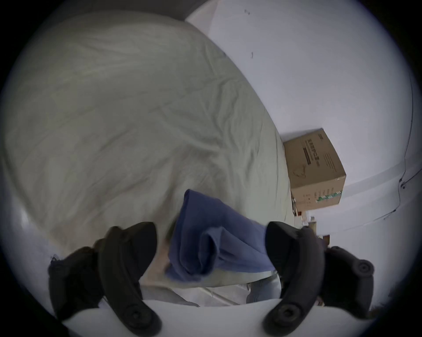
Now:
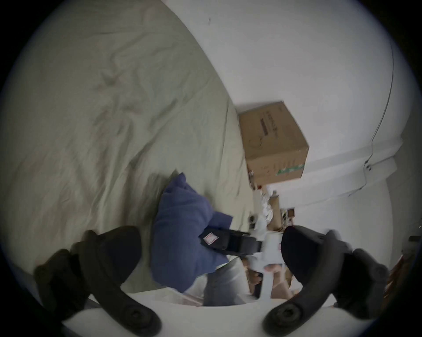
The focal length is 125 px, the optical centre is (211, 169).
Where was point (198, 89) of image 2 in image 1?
[259, 133]
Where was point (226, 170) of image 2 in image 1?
[279, 200]
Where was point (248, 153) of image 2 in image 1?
[292, 182]
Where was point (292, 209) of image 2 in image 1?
[328, 235]
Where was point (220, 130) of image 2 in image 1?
[274, 167]
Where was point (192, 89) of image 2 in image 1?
[256, 135]
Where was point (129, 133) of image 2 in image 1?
[237, 185]
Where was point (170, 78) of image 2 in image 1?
[245, 131]
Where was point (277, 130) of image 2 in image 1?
[319, 159]
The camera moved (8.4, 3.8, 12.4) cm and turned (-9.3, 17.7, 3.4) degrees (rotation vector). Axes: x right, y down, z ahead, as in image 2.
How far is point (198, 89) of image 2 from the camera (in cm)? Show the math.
In image 1: (259, 133)
Lens distortion: too large to triangulate
Depth by eye ≈ 38.4 cm
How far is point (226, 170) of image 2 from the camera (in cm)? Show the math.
In image 1: (279, 200)
Lens distortion: too large to triangulate
Depth by eye ≈ 46.4 cm
